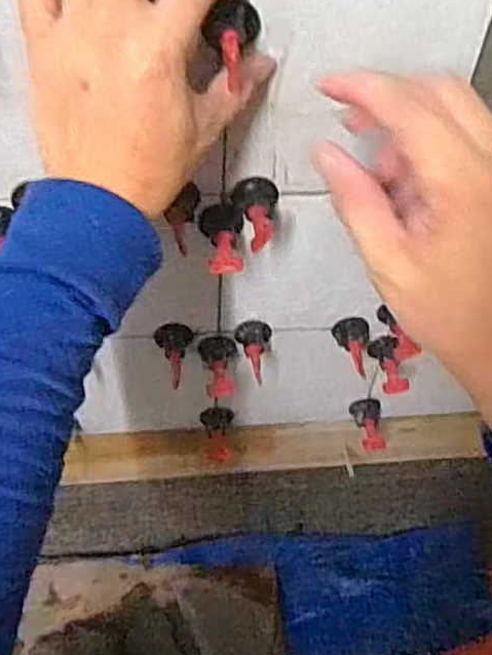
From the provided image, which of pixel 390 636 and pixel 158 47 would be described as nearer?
pixel 158 47

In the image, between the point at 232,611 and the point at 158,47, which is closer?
the point at 158,47

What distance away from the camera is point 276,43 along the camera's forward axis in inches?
14.33

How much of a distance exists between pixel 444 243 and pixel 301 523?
0.769 m

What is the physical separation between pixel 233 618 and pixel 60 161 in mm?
748

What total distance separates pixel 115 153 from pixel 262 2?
0.121m

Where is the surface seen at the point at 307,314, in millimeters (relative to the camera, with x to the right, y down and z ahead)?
(53, -12, 562)

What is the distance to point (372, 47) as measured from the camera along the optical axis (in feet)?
1.237

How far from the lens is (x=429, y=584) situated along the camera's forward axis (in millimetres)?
932

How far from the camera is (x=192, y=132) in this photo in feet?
1.066

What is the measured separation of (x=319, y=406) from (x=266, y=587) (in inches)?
15.16

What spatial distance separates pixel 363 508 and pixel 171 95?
30.79 inches

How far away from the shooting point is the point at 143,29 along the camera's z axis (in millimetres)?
294

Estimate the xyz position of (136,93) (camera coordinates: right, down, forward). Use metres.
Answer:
(-0.051, -0.108, 0.299)

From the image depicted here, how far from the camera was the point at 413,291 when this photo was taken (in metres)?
0.274

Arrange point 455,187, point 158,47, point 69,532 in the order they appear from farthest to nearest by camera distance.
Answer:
point 69,532, point 158,47, point 455,187

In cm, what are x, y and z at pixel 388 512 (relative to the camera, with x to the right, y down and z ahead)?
(20.6, 26.5, 96.3)

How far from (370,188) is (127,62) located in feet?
0.407

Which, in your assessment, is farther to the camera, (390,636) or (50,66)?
(390,636)

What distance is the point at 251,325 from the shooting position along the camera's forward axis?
55.7 cm

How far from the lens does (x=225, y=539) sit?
943mm

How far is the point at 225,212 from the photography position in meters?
0.453

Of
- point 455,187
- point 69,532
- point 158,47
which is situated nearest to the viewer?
point 455,187
